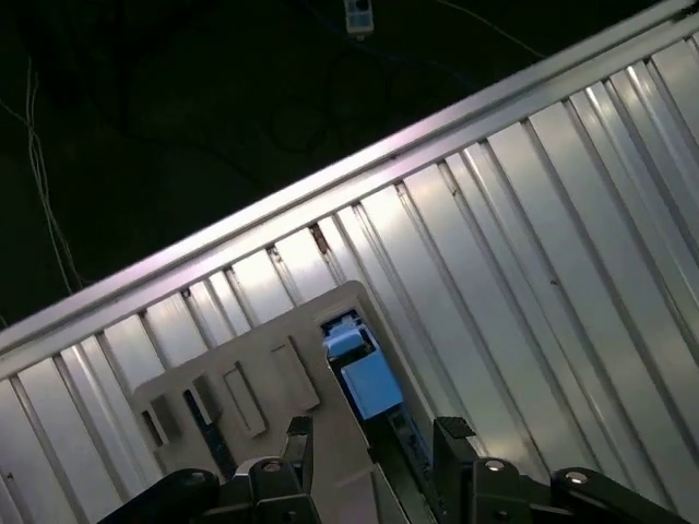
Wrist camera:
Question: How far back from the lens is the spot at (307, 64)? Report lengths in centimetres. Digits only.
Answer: 120.0

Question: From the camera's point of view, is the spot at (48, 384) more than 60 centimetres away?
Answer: No.

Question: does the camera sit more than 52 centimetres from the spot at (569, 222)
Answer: No.

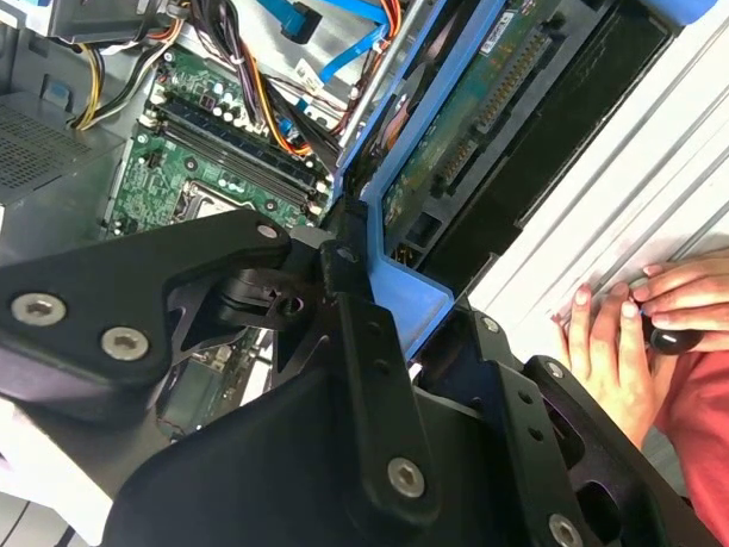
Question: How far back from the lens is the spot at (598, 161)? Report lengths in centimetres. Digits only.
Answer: 40.4

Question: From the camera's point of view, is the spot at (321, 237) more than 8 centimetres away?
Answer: Yes.

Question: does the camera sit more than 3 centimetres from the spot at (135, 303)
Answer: Yes.

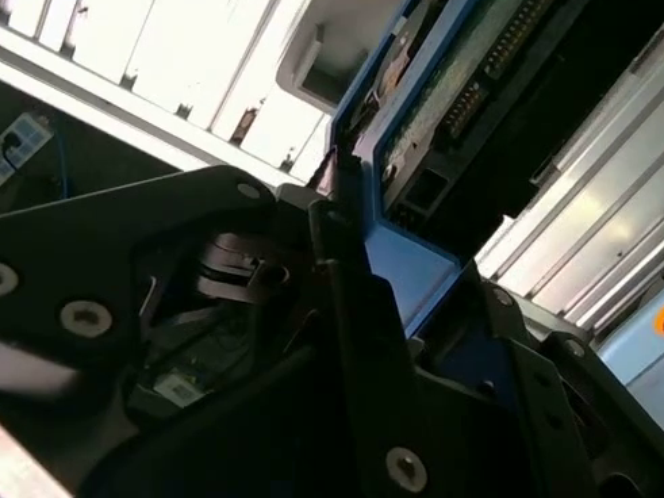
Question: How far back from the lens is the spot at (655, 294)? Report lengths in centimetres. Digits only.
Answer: 42.3

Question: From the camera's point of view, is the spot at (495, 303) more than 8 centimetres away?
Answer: Yes.

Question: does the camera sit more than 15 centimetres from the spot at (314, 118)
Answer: Yes.

